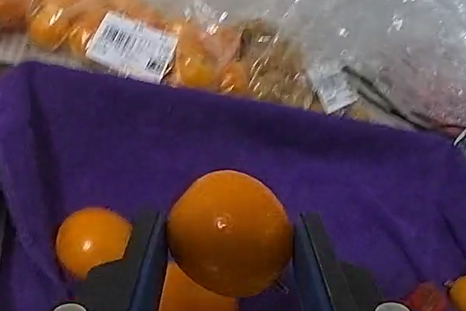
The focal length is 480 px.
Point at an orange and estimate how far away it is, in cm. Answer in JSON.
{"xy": [229, 231], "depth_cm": 11.1}
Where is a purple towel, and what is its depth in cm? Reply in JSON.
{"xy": [406, 210], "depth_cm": 30.7}
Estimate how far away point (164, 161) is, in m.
0.271
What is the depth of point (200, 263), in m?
0.111
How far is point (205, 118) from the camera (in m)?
0.287
